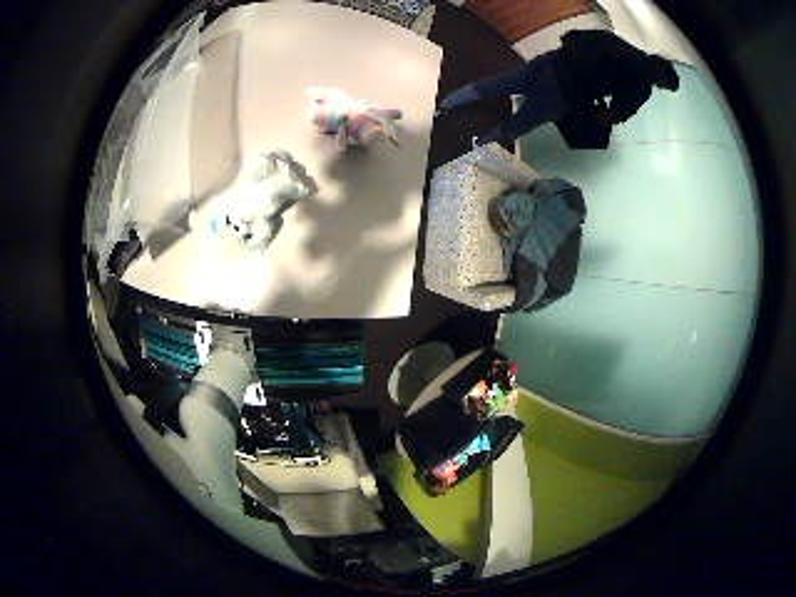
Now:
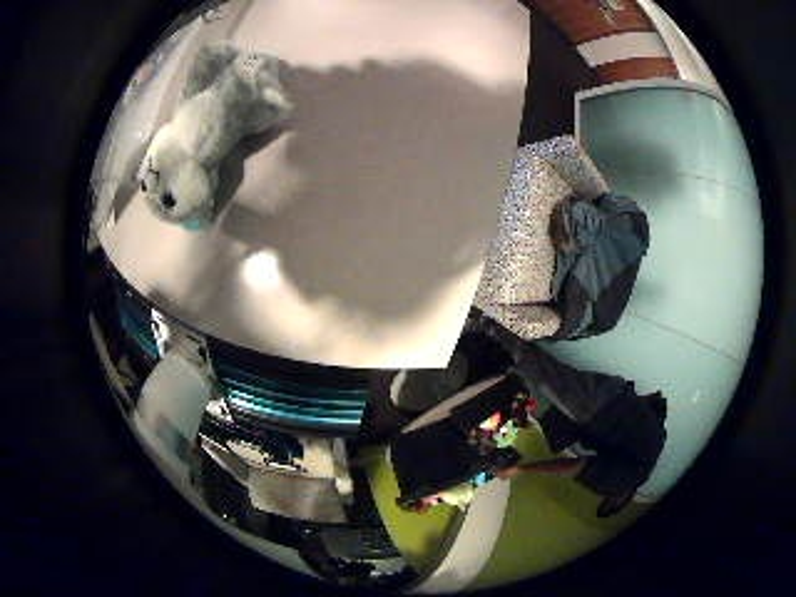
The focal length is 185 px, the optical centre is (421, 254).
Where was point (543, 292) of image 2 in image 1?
[496, 272]
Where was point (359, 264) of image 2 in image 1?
[349, 258]
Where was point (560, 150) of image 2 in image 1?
[489, 155]
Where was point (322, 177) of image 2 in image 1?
[325, 219]
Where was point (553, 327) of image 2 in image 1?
[510, 298]
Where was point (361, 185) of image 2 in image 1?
[344, 219]
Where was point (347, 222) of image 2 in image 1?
[340, 238]
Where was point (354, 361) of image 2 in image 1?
[353, 314]
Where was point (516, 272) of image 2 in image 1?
[467, 260]
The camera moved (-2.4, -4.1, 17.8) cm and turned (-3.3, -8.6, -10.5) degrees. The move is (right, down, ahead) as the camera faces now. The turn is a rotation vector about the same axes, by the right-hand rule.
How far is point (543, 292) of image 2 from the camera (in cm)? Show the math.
Match in image 1: (496, 272)
Lens distortion: too large to triangulate
Estimated depth ~ 80.3 cm
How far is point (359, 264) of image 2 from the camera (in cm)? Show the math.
Match in image 1: (349, 258)
Lens distortion: small
Without the rotation = (349, 258) rotated by (3.3, 8.6, 10.5) degrees = (381, 237)
Disparity in y = 237 - 264 = -27 px
Pixels from centre = 237 - 254 = -17 px
Depth = (focal length * move down - pixels from centre * move ahead) / disparity = (185 * (-4.1) - (-17) * 17.8) / (-27) = (-758.5 - (-302.6)) / (-27) = -455.9 / (-27) = 16.9 cm
